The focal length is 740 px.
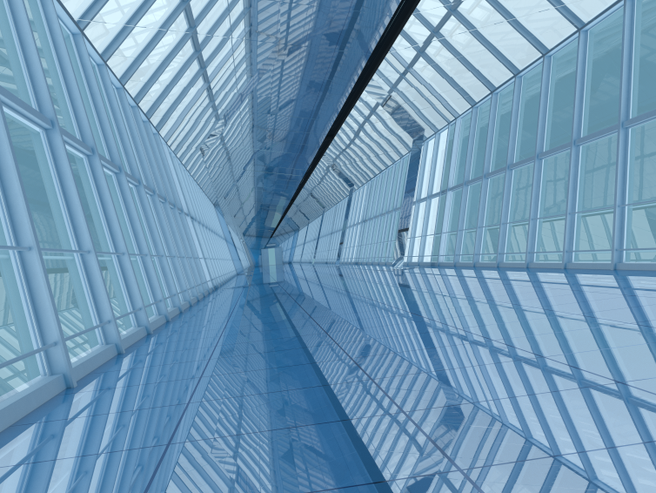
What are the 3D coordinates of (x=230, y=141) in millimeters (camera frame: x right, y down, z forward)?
(-2878, -2953, 21912)

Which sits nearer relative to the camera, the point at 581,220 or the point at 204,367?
the point at 204,367

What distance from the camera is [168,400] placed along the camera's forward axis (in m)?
4.69

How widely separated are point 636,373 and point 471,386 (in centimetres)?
79

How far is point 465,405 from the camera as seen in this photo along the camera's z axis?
143 inches

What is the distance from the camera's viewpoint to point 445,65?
14.0 metres

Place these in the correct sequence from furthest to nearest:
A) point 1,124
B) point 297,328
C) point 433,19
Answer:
point 433,19, point 297,328, point 1,124

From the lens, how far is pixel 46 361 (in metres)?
5.64

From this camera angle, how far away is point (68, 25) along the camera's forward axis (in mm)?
11119

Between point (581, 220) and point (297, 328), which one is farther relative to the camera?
point (581, 220)

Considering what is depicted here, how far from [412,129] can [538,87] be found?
15.7 meters

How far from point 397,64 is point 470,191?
85.7ft

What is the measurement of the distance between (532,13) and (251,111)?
24.5 ft

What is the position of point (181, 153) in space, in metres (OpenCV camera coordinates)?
(-4.70, -2.86, 24.07)

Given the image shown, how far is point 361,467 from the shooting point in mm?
2862

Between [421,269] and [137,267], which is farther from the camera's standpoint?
[421,269]

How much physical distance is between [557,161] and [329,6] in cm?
2683

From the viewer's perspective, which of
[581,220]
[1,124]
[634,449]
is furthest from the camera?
[581,220]

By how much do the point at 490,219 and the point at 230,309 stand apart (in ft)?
80.0

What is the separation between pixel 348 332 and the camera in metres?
7.31

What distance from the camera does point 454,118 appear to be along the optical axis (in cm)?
2404

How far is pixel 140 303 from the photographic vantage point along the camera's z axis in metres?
9.67

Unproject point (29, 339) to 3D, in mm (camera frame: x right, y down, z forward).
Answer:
(-7711, 2207, 21022)
